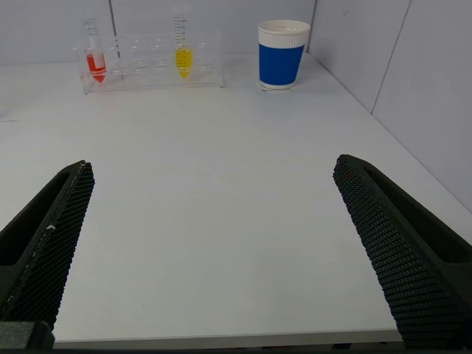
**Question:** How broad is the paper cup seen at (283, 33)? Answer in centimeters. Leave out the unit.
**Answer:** 6.3

